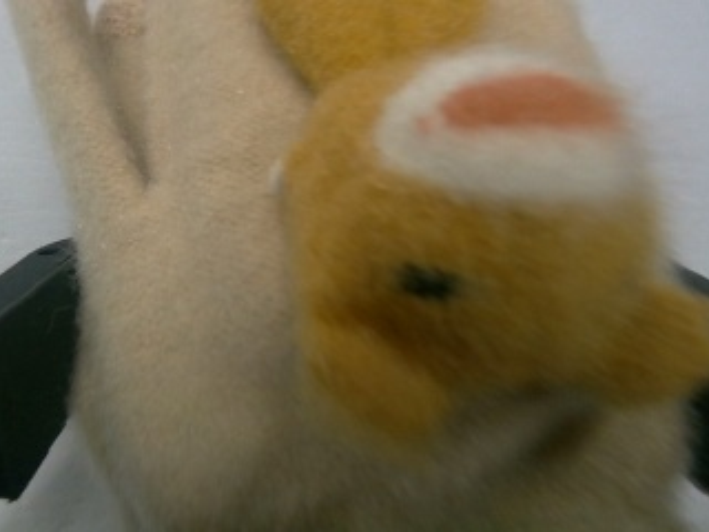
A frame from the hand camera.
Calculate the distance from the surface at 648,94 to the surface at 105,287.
13.0 cm

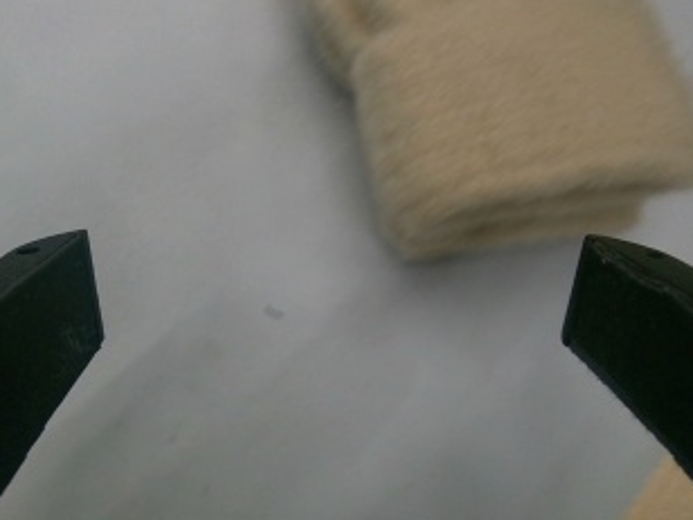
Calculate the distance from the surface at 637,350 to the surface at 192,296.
9.8 cm

